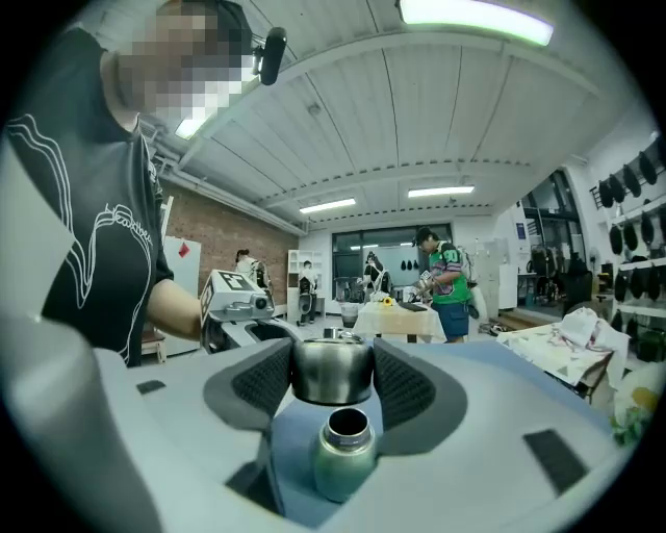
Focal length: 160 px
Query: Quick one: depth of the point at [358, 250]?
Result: 466cm
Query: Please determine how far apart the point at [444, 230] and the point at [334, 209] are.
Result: 314cm
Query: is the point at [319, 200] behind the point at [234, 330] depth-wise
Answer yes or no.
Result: yes
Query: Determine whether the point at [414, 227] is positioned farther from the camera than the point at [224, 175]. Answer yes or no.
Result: yes
